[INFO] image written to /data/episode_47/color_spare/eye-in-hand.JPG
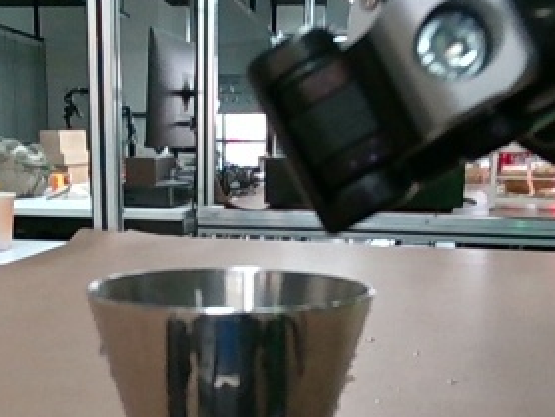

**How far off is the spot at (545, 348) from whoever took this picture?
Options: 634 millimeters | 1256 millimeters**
634 millimeters

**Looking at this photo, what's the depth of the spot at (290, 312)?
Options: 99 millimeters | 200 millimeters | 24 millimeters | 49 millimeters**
99 millimeters

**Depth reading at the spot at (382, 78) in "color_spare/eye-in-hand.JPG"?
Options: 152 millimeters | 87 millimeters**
152 millimeters

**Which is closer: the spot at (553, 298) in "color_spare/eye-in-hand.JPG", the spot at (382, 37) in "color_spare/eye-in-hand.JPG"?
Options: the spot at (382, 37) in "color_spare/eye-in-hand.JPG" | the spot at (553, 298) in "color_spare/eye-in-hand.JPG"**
the spot at (382, 37) in "color_spare/eye-in-hand.JPG"

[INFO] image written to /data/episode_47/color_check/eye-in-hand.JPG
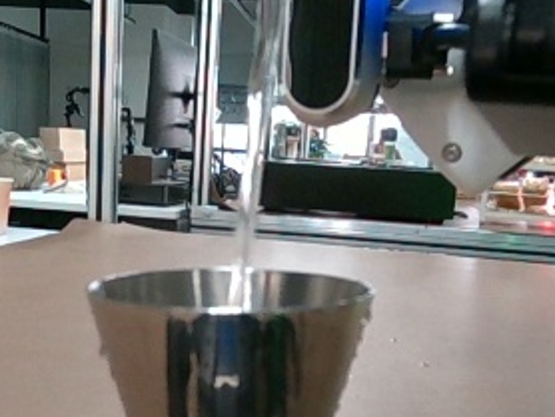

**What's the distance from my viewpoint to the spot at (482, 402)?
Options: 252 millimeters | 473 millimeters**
473 millimeters

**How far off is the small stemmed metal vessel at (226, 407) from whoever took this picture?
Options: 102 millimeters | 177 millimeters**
102 millimeters

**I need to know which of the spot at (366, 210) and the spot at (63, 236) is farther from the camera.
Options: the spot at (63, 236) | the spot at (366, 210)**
the spot at (366, 210)

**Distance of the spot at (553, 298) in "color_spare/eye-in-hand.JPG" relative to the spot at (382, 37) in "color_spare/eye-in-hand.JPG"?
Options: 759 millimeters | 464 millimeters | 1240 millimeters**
759 millimeters

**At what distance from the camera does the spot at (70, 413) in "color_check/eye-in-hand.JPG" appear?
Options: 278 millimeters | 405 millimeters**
405 millimeters

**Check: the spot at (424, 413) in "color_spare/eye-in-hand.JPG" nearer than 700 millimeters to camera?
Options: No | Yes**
Yes

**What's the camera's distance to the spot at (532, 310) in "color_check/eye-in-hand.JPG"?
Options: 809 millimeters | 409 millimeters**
809 millimeters

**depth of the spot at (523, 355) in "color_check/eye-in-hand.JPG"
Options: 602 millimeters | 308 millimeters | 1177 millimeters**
602 millimeters

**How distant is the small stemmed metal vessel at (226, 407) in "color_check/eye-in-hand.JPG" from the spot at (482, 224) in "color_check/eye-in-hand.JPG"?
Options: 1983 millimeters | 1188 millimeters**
1983 millimeters

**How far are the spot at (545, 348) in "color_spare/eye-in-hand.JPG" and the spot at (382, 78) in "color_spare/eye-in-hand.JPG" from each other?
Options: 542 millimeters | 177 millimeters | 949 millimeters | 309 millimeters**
542 millimeters

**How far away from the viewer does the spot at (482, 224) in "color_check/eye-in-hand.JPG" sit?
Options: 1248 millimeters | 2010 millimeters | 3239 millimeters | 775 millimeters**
2010 millimeters

